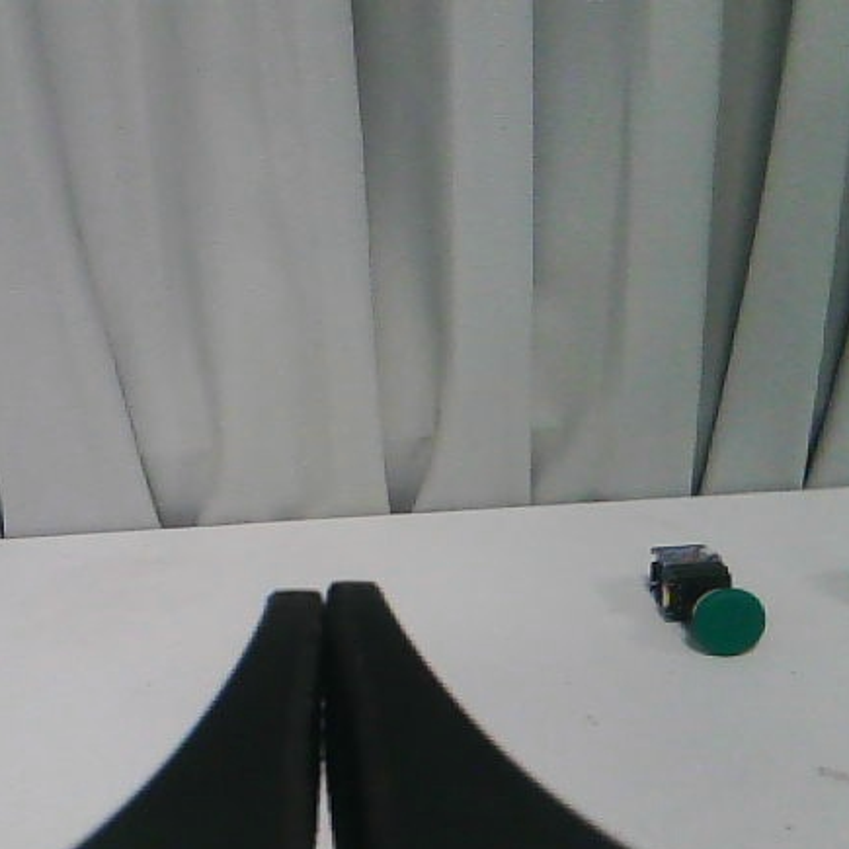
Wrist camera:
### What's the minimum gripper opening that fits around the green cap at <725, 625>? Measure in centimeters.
3.7

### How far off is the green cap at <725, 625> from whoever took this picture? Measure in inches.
19.9

